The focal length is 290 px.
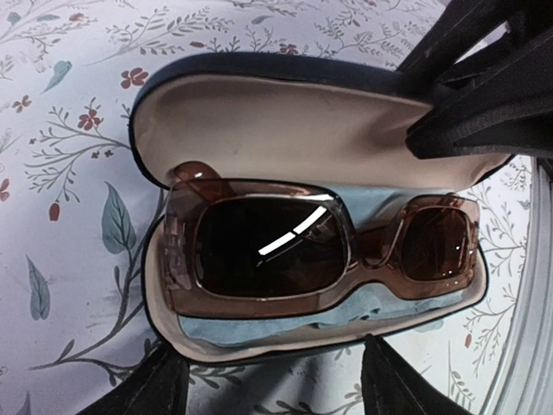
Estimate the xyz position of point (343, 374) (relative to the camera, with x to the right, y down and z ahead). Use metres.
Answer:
(0.029, 0.072, 0.108)

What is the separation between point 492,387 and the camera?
0.120 m

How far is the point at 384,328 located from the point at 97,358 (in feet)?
0.361

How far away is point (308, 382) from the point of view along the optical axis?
0.338 ft

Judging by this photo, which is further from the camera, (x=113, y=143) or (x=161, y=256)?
(x=113, y=143)

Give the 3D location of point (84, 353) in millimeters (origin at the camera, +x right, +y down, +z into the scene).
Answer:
(-71, 56, 85)

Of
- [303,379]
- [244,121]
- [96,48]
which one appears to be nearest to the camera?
[244,121]

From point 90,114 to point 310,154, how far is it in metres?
0.114

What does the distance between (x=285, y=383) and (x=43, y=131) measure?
0.529ft

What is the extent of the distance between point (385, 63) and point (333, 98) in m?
0.185

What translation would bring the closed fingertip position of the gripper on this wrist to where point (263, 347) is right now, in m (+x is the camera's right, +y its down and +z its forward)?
(-0.004, -0.006, -0.008)

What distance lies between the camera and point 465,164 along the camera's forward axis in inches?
4.07

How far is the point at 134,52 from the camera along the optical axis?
0.488ft

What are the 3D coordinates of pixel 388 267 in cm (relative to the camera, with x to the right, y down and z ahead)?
(4.3, 2.4, 10.3)

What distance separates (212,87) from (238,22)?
158mm

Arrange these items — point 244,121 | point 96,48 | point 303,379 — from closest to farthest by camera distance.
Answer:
point 244,121 < point 303,379 < point 96,48

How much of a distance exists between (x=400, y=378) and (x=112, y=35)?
22.5cm

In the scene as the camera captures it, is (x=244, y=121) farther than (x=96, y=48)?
No

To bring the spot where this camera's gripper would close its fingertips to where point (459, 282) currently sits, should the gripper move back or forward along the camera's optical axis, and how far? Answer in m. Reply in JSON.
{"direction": "forward", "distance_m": 0.019}

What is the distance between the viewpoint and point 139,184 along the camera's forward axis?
0.118 meters

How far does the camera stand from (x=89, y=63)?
0.450ft

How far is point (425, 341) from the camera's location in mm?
123

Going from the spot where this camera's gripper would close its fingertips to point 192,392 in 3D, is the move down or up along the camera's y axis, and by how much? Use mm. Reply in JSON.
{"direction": "down", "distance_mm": 18}

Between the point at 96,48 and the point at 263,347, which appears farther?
the point at 96,48

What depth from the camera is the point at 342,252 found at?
9.5 cm

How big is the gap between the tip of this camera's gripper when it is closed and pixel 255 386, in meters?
0.020

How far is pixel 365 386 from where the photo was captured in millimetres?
88
